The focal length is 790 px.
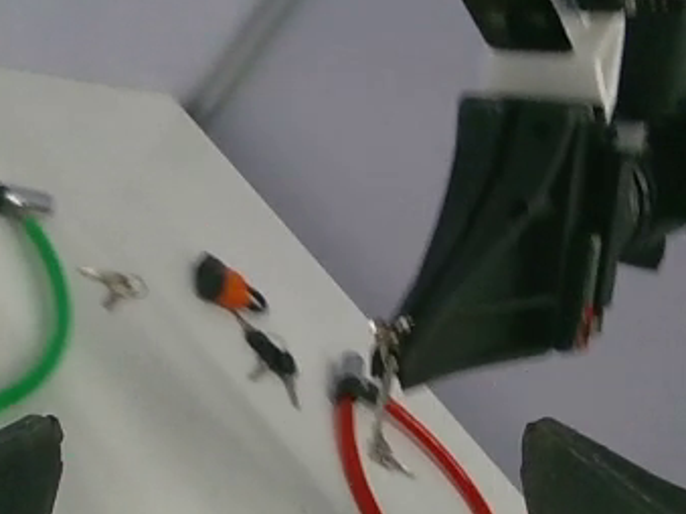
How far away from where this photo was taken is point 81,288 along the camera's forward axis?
57.2cm

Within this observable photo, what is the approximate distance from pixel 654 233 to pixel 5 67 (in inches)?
24.14

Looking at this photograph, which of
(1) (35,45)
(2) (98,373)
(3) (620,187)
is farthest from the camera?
(1) (35,45)

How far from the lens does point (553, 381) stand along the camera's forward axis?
83.3cm

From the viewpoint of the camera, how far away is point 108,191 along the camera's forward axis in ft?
2.302

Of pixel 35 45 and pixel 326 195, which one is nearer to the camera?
pixel 35 45

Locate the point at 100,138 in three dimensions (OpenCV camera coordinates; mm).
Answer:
(-236, -114, 765)

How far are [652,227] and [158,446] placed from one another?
32.5 centimetres

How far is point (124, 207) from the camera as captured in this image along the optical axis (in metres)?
0.699

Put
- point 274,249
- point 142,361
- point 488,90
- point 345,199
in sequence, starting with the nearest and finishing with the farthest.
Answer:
1. point 488,90
2. point 142,361
3. point 274,249
4. point 345,199

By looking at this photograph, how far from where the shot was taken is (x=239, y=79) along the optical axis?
982 mm

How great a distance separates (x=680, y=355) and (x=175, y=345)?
495mm

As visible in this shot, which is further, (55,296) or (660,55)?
(55,296)

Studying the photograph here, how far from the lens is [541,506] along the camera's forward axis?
135mm

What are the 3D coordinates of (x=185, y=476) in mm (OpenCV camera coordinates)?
(-103, 143, 497)

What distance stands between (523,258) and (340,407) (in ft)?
1.270

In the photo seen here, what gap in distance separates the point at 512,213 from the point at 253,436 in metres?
0.333

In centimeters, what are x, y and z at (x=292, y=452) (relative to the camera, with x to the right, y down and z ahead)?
(-3.9, 15.0, 59.1)

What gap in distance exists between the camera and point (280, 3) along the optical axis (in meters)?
0.938

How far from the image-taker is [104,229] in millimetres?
649

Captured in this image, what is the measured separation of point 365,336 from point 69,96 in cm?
38.5

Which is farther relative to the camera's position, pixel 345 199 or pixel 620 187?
pixel 345 199

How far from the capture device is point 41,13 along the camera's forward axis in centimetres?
72.3
